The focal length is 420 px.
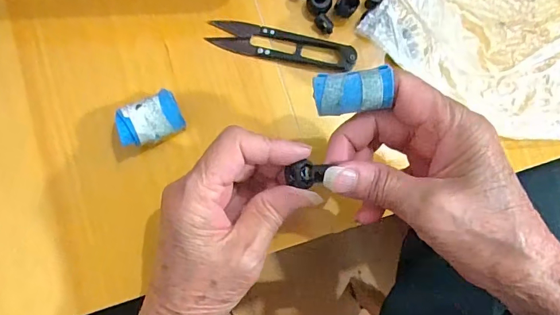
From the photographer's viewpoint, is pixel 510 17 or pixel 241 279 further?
pixel 510 17

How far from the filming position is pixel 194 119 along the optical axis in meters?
0.283

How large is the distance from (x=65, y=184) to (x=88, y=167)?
0.018m

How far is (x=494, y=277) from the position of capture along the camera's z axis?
0.193 m

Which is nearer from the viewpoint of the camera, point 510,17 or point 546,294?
point 546,294

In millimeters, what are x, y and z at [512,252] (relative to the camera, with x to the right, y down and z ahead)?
(102, 42, 184)

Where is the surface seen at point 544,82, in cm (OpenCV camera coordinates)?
(18.8, -5.3, 29.9)

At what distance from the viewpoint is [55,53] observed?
0.287m

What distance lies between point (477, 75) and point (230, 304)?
0.224 metres

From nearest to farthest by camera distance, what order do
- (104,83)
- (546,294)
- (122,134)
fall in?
(546,294) → (122,134) → (104,83)

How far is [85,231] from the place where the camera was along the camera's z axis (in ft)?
0.876

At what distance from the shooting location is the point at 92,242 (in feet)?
0.873

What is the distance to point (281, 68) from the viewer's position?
0.953 ft

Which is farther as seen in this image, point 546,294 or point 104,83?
point 104,83

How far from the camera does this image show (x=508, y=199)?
0.622 ft

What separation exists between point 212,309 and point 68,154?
14.4 centimetres

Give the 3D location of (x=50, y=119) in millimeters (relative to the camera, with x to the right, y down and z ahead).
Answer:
(-152, -25, 278)

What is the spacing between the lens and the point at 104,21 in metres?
0.292

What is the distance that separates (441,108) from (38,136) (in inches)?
9.73

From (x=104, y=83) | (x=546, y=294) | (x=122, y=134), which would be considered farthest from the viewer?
(x=104, y=83)

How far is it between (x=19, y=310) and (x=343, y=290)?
1.932ft

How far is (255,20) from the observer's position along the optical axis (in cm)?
29.6

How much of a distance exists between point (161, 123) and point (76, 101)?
66 millimetres
